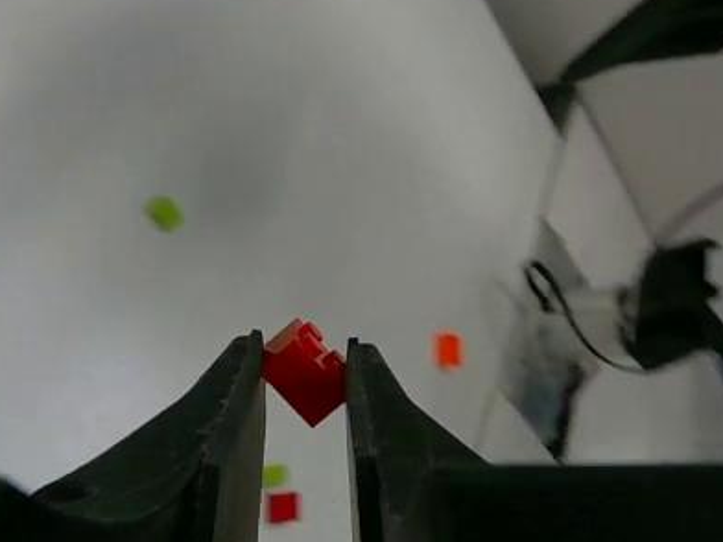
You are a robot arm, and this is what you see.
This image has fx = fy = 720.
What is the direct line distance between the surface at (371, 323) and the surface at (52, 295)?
The surface at (52, 295) lies at a distance from the surface at (371, 323) of about 22.6 centimeters.
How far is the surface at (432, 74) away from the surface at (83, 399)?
The surface at (83, 399) lies at a distance from the surface at (432, 74) of about 40.2 centimeters.
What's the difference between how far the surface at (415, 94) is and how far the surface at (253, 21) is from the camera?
Relative to the camera, the surface at (415, 94) is deeper than the surface at (253, 21) by 13.2 centimeters.
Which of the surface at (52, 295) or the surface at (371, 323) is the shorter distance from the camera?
In the depth comparison of the surface at (52, 295) and the surface at (371, 323), the closer one is the surface at (52, 295).
